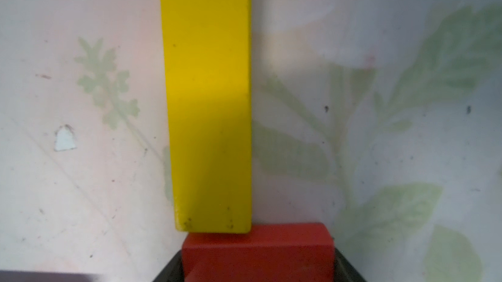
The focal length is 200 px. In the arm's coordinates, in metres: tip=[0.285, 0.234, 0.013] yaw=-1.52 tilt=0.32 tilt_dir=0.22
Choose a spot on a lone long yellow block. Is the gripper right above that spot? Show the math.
Lone long yellow block: pixel (209, 94)
Going straight down, the gripper lands at: (250, 255)
Error right in the image ≈ -0.015 m
Error up in the image ≈ 0.068 m
Image right, in the arm's axes = (cos(yaw), sin(yaw)) = (cos(-1.52), sin(-1.52)) = (0.051, -0.999)
Image up, in the arm's axes = (-sin(yaw), cos(yaw)) = (0.999, 0.051)
Move = error right × image right + error up × image up = -0.015 × (0.051, -0.999) + 0.068 × (0.999, 0.051) = (0.067, 0.018) m
Goal = tip + move = (0.285, 0.234) + (0.067, 0.018) = (0.352, 0.252) m
Distance to move = √(0.067² + 0.018²) = 0.069 m
Lined up (within 0.02 m)? 0.069 ≥ 0.02, so no
